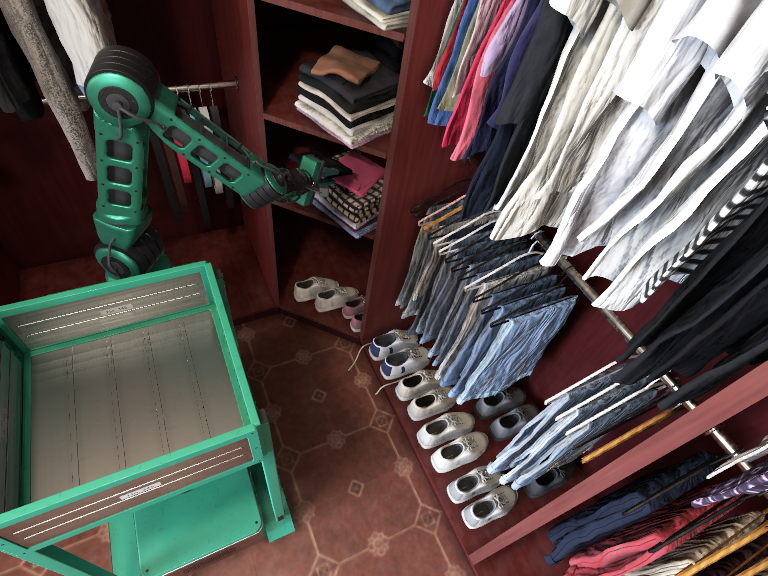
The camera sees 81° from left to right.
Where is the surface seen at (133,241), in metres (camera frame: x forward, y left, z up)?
(1.050, 0.584, 0.108)

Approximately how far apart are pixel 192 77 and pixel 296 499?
1704 millimetres

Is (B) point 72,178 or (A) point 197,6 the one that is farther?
(B) point 72,178

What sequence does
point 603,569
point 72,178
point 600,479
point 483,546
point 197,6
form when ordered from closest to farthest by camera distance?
point 600,479, point 603,569, point 483,546, point 197,6, point 72,178

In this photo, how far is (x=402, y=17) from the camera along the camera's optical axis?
42.74 inches

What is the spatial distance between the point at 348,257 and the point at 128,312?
1405 mm

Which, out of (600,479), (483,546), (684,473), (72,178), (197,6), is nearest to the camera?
(600,479)

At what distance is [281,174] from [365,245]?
148.7cm

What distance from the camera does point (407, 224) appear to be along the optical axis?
5.225ft

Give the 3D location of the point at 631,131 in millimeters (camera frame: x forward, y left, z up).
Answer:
(752, -414, 262)

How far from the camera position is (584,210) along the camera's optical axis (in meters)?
0.896

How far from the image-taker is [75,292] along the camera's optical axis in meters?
1.001

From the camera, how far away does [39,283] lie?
81.54 inches

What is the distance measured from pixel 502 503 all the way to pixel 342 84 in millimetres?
1502

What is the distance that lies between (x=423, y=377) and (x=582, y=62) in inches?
53.67

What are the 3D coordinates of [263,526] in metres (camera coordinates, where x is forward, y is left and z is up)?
(1.454, 0.389, -0.770)

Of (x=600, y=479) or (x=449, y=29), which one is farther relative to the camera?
(x=449, y=29)

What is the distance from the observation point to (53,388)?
101.5 centimetres

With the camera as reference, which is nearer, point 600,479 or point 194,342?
point 600,479

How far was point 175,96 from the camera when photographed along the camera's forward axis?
0.855 meters

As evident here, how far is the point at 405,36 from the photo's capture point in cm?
109.7

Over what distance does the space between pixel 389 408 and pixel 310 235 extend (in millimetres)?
1054

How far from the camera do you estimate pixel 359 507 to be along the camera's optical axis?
1.720m
